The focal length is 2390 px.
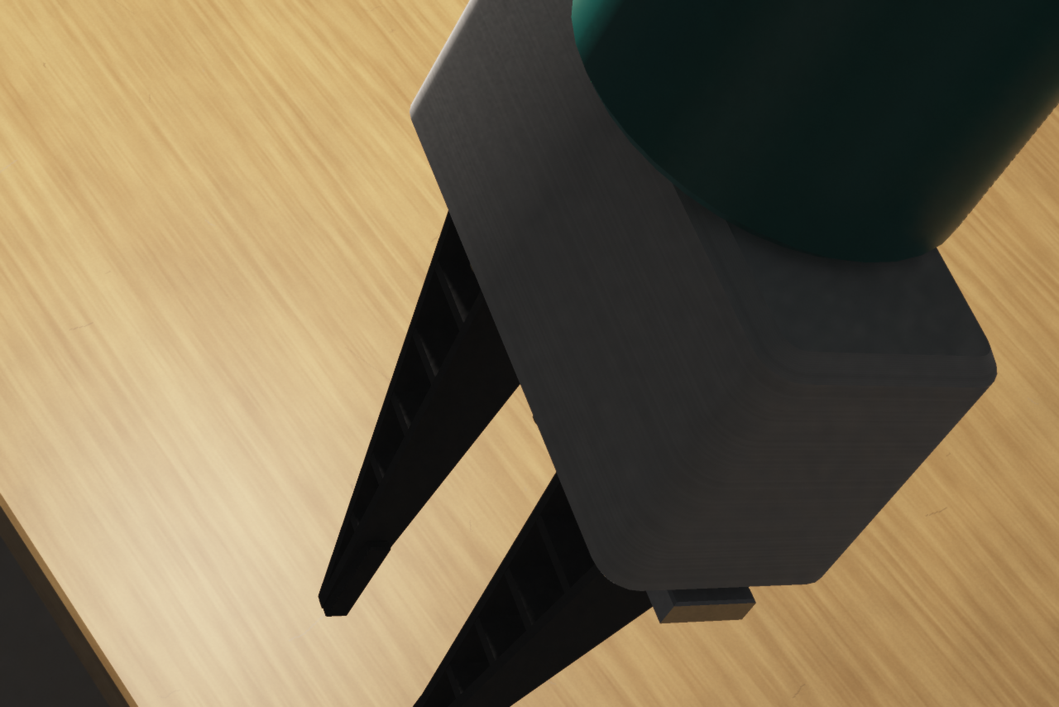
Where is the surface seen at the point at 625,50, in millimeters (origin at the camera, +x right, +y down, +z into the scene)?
(14, -45, 356)

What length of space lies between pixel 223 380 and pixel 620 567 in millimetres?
524

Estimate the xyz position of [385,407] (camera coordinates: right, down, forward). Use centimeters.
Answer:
(-2.9, 1.1, 47.6)

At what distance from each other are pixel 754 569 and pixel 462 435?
97mm

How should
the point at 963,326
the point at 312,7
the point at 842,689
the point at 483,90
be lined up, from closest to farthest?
the point at 963,326, the point at 483,90, the point at 842,689, the point at 312,7

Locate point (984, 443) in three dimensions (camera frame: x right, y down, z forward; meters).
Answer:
(0.174, 0.034, 0.912)

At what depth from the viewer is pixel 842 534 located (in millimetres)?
391

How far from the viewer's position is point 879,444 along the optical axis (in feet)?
1.217

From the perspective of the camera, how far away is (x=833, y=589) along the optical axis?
2.845 feet

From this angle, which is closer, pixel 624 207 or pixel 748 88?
pixel 748 88

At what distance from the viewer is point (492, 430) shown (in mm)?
888

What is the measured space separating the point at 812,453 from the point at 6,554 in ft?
4.684

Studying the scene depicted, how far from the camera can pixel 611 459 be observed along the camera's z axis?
0.379 m

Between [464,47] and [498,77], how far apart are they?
1.3cm

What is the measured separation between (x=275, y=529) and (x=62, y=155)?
18.8 centimetres

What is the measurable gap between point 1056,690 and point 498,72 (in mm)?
513

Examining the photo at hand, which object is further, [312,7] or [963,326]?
[312,7]

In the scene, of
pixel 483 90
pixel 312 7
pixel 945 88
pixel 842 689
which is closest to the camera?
pixel 945 88

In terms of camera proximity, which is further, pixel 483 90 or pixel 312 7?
pixel 312 7

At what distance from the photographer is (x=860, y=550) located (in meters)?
0.878

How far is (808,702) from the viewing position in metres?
0.839

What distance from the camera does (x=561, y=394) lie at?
1.285 feet

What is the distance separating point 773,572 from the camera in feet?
1.291
